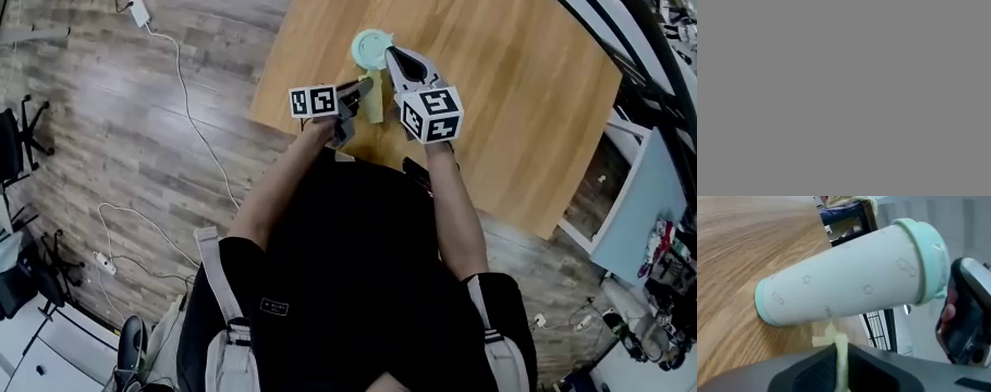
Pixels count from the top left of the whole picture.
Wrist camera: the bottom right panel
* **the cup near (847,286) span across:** 6.3 cm
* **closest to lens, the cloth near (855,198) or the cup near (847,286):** The cup
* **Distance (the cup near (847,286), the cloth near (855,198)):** 69.8 cm
